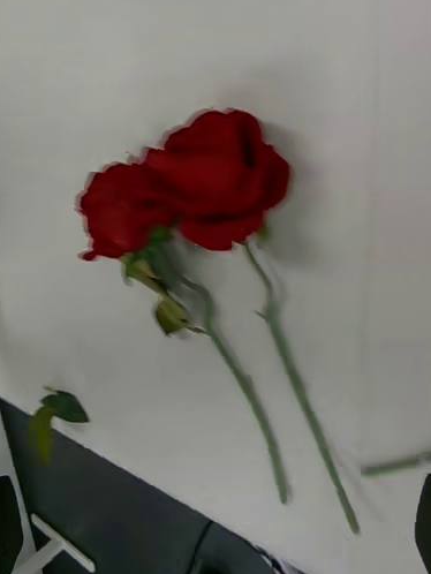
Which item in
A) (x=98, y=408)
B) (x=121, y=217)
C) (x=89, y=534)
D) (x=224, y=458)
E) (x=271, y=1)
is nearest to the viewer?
(x=271, y=1)

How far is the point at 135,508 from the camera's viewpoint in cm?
212.1

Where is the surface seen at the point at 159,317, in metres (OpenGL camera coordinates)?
(-0.048, -0.026, -0.392)

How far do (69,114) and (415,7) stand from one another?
292 millimetres

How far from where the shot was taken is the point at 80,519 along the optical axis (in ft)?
8.28

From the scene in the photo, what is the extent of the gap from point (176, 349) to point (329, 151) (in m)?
0.23

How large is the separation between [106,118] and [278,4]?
0.17m

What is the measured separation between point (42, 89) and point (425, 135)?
0.34 m

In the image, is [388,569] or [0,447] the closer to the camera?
[388,569]

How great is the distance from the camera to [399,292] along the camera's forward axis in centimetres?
27.6

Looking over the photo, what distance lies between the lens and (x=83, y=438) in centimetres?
58.5

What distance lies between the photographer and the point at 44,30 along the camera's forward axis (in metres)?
0.38

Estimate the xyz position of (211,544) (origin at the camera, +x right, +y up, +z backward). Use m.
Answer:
(-0.017, -1.020, -1.832)

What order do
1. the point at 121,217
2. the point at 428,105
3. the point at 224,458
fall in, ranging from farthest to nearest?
1. the point at 224,458
2. the point at 121,217
3. the point at 428,105

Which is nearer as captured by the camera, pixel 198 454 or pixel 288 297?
pixel 288 297

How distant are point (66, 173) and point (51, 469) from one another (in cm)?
251.9

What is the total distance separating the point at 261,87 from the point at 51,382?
1.526 ft

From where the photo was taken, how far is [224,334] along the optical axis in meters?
0.38

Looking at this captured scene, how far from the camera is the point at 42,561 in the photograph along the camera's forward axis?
2756mm

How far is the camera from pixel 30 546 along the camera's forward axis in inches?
117.51

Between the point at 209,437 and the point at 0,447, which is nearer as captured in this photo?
the point at 209,437

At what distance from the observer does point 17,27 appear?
15.71 inches

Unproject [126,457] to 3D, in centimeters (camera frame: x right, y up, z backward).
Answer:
(-10.5, -19.9, -53.6)
